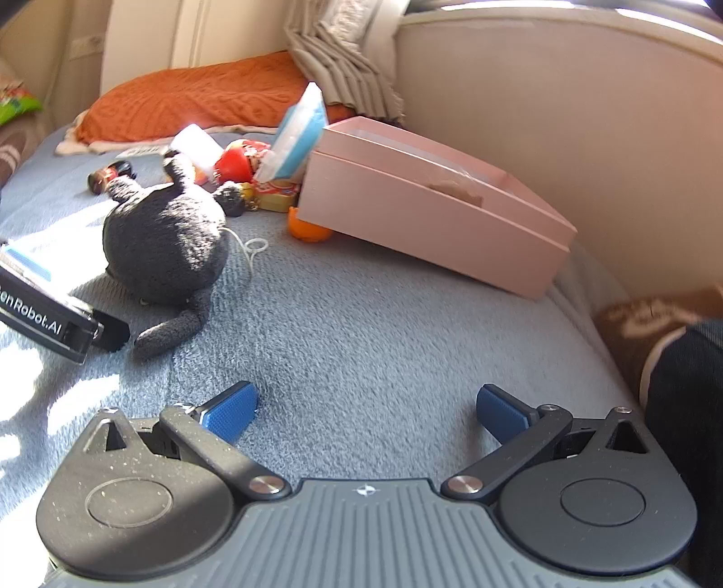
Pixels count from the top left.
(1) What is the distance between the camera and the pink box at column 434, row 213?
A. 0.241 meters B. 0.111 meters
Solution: A.
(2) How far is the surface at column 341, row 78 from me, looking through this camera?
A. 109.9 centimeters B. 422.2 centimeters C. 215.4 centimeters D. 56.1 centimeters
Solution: D.
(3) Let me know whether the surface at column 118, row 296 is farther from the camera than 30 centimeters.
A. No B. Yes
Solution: A.
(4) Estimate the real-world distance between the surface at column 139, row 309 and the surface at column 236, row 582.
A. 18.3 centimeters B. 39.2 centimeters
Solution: A.
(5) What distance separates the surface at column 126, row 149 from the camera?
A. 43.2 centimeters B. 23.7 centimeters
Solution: A.
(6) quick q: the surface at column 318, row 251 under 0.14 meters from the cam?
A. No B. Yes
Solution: A.
